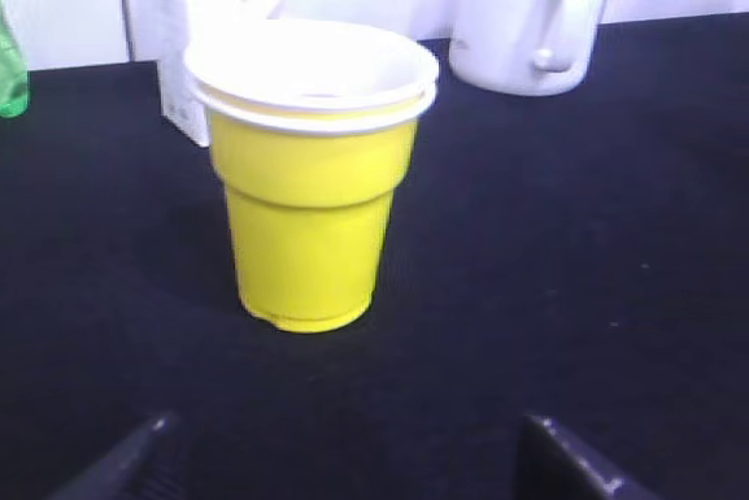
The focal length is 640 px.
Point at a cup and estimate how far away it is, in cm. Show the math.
Location: (513, 46)
Edge pixels: (451, 48), (592, 48)
Span in pixels = 592 - 451 = 141 px
Physical span ~ 8.6 cm
Distance = focal length * physical span / span in pixels = 640 * 8.6 / 141 = 39.0 cm
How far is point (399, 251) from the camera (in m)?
0.250
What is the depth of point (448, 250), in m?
0.253
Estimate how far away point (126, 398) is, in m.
0.183
